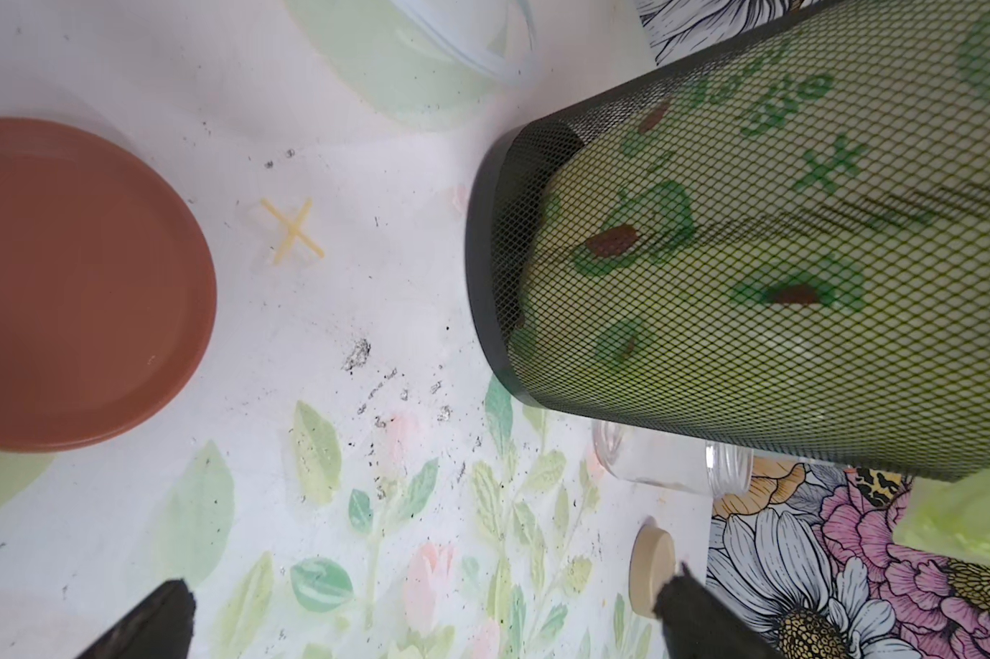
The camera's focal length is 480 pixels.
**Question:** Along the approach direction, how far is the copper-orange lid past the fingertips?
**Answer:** Approximately 4.8 centimeters.

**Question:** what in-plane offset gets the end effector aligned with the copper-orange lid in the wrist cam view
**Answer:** Move 10.2 centimeters to the left and 4.5 centimeters up to align with the copper-orange lid.

